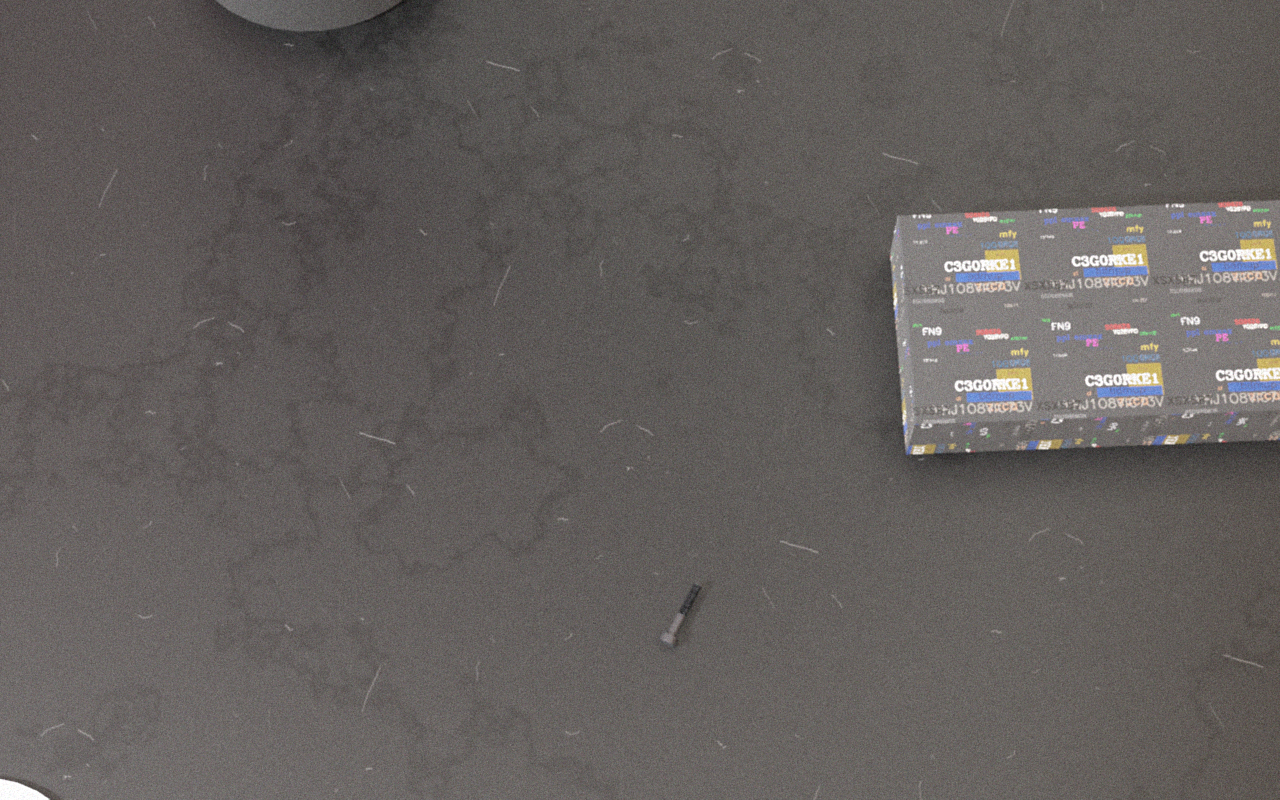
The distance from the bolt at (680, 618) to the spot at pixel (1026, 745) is 0.143 m.
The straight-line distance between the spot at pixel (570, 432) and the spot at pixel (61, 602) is 0.217 m.
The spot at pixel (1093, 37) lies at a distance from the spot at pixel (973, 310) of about 0.163 m.
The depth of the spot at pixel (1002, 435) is 0.815 m.
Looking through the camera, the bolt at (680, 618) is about 0.809 m away.
